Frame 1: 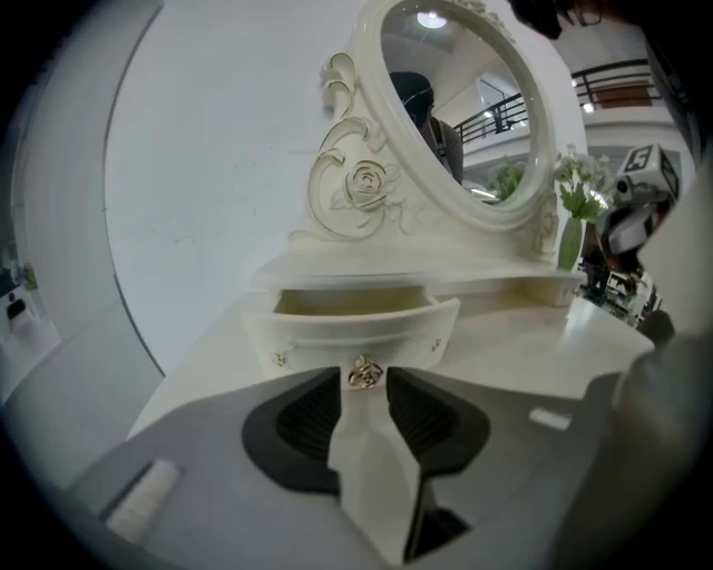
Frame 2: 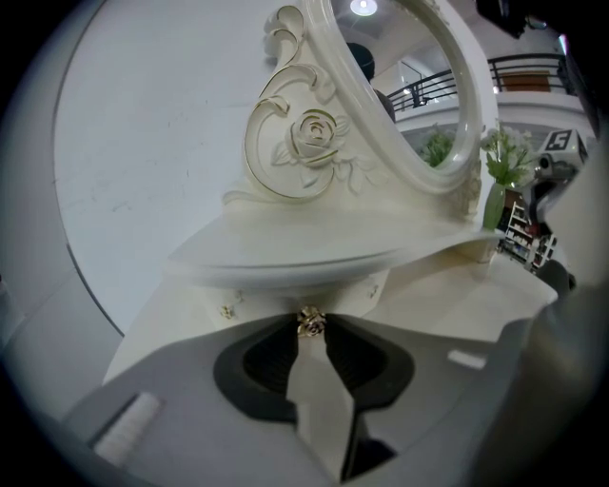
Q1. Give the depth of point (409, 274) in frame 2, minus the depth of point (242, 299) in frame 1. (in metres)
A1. -0.078 m

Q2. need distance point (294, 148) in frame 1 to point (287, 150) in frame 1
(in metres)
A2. 0.012 m

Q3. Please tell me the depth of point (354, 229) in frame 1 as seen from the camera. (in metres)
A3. 0.243 m

